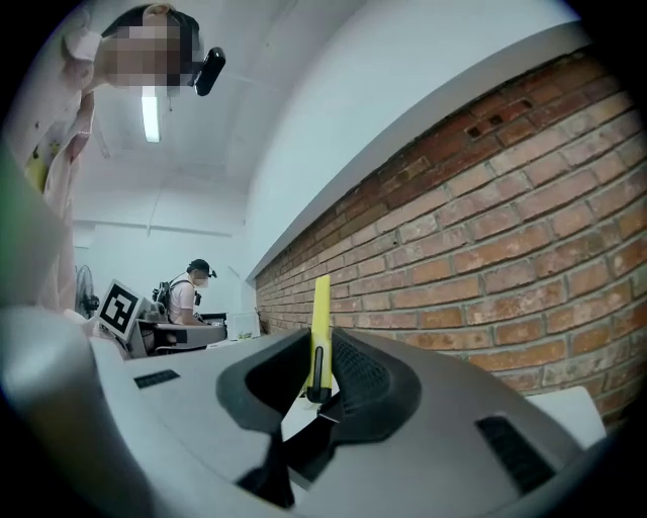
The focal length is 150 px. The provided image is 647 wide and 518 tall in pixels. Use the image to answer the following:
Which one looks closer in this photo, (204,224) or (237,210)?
(204,224)

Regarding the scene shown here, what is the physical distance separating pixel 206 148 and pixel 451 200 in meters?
2.852

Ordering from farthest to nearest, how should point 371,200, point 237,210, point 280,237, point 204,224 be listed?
point 237,210, point 204,224, point 280,237, point 371,200

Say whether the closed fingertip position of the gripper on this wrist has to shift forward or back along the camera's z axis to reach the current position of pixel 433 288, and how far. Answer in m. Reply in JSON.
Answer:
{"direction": "forward", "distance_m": 0.225}

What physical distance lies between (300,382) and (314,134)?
83.0cm

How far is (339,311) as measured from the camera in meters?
0.607

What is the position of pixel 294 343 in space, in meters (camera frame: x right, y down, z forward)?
(-0.019, 0.053, 0.085)

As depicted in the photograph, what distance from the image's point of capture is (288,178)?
2.622ft

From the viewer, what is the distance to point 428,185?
349 millimetres

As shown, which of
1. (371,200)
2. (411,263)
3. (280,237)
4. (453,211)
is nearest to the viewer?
(453,211)

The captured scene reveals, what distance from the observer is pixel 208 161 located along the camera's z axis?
1827mm

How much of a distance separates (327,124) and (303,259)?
0.687m

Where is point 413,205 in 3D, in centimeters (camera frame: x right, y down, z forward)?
(24.9, -14.4, 38.5)

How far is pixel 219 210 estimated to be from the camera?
6.815 ft

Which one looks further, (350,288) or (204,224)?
(204,224)

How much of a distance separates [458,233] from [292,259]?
0.905 metres

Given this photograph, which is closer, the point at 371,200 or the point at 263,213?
the point at 371,200

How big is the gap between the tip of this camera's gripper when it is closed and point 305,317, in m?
0.776

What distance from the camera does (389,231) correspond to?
0.449 m

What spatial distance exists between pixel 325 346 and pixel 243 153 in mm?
2600

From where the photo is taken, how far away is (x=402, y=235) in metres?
0.411

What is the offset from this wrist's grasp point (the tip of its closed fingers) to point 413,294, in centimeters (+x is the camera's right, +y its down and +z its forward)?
(24.4, 5.1, 26.4)

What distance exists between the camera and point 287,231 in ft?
2.593

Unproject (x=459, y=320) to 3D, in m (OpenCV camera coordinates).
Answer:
(0.308, 0.147, 0.269)

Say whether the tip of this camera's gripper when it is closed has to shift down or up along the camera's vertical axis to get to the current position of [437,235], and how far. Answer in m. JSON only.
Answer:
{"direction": "up", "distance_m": 0.107}

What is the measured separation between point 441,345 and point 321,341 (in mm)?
377

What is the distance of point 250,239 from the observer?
1.678 meters
